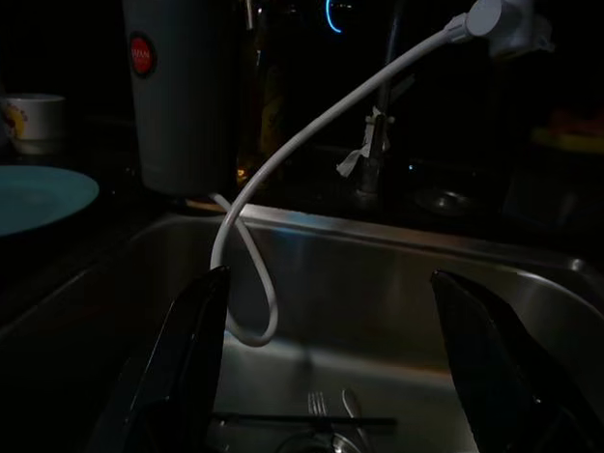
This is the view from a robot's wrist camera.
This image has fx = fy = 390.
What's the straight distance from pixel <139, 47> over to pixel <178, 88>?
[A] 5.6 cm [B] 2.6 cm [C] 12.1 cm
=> [A]
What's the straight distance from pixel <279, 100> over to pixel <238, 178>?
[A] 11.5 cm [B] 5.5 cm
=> [A]
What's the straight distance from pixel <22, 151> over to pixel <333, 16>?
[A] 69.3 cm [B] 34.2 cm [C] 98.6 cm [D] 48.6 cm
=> [D]
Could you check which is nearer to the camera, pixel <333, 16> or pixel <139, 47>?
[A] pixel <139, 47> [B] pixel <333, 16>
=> [A]
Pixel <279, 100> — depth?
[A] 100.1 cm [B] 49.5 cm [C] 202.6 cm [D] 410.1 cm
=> [B]
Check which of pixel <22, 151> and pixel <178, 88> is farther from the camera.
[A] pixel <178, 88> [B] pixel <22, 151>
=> [B]
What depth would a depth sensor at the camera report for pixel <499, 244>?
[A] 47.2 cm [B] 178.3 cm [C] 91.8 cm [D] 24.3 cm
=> [A]
